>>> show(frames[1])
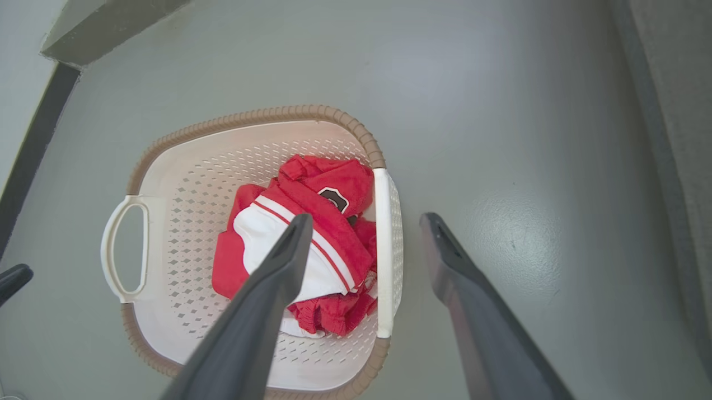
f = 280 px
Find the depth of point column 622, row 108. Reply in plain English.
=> Depth: 203 mm.
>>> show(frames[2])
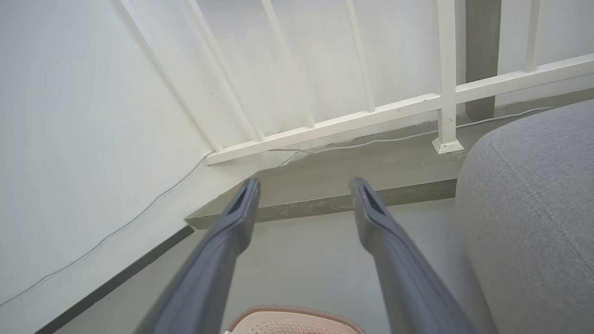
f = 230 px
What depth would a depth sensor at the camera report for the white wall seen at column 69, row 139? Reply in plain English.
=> I'd say 653 mm.
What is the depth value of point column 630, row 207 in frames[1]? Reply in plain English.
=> I'd say 204 mm.
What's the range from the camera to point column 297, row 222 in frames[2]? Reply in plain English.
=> Depth: 775 mm.
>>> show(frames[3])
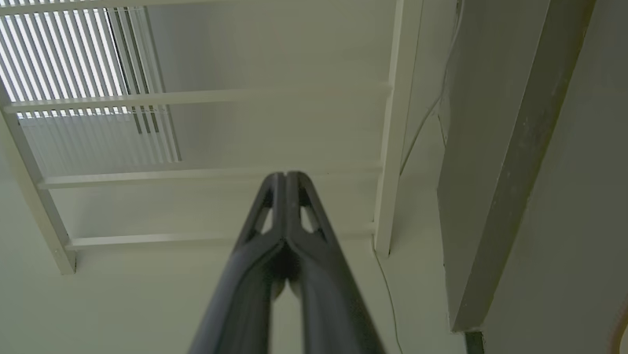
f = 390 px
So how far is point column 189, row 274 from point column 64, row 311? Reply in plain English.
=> Estimated: 337 mm.
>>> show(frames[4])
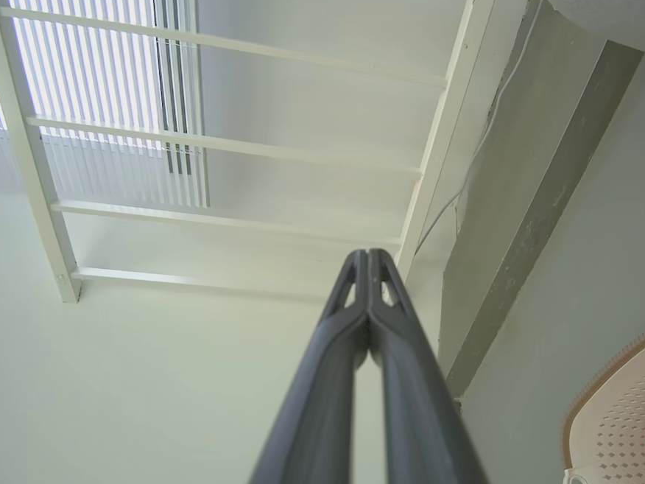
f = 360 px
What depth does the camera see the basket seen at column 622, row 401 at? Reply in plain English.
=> Roughly 382 mm from the viewpoint.
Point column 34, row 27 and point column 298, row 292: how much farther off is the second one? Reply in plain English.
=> Around 306 mm, I think.
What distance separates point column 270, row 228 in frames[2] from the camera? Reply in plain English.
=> Close to 800 mm.
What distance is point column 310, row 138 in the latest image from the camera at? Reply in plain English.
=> It's 971 mm away.
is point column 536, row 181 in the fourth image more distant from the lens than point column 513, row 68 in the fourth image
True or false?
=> false
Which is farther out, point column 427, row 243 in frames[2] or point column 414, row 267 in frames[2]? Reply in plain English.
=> Point column 427, row 243 in frames[2] is further away.
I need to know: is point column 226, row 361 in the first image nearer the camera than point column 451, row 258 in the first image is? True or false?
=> true
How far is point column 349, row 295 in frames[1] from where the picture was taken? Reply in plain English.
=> It's 219 mm away.
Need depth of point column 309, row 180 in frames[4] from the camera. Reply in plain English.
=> The depth is 1027 mm.
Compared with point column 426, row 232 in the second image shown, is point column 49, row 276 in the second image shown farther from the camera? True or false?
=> true
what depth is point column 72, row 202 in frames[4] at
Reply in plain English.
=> Its depth is about 838 mm.
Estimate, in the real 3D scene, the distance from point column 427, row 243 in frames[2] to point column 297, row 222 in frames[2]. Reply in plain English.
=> Close to 391 mm.
